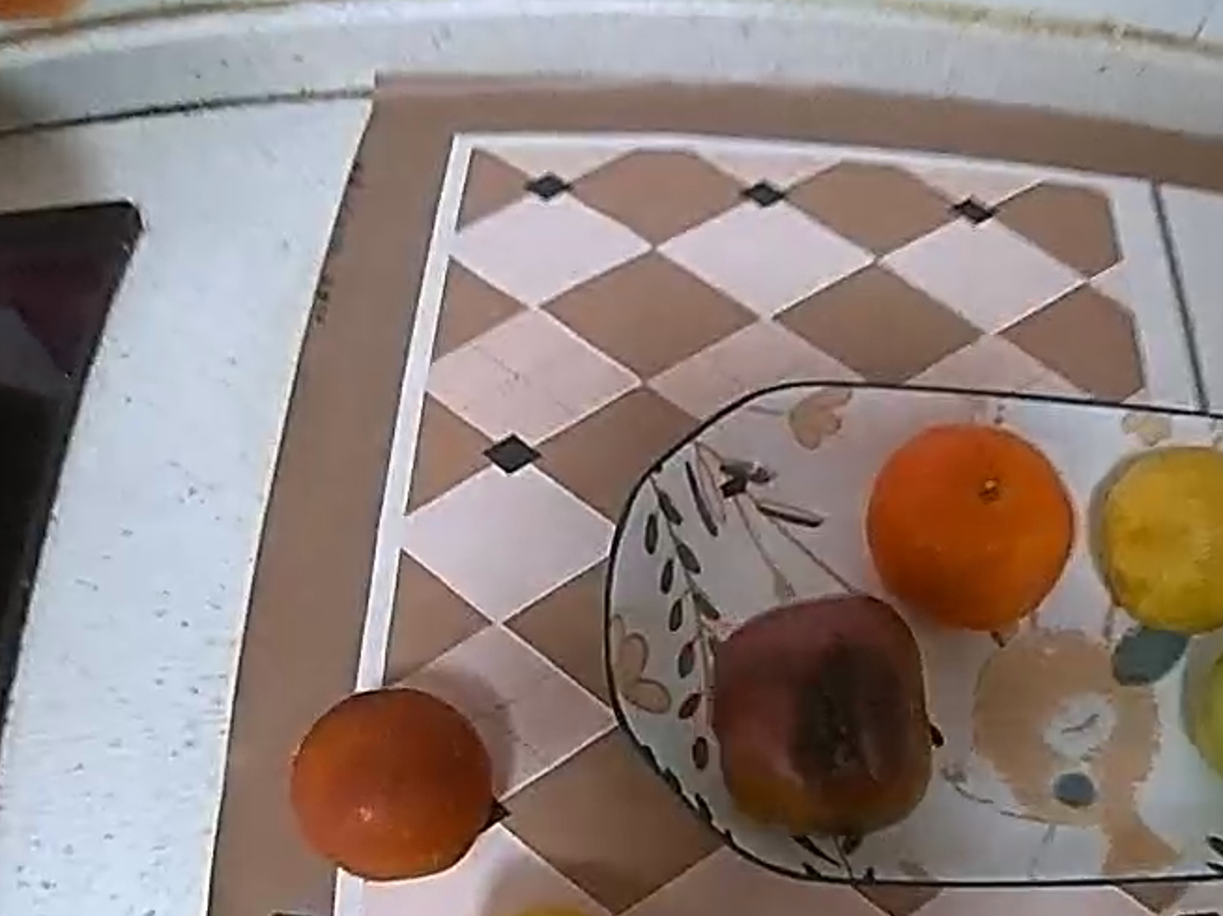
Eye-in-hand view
Would the brown fruit at pixel [820, 694] be in the half of this photo touching the neighbouring image if the neighbour went on the right? yes
If a marble started at the flowered plate at pixel [1068, 771] and rolled straight toward the right edge of the photo, would it cross the photo's centre line? no
If held right in front of the wrist camera, which would block more of the view, the brown fruit at pixel [820, 694] or the flowered plate at pixel [1068, 771]? the flowered plate
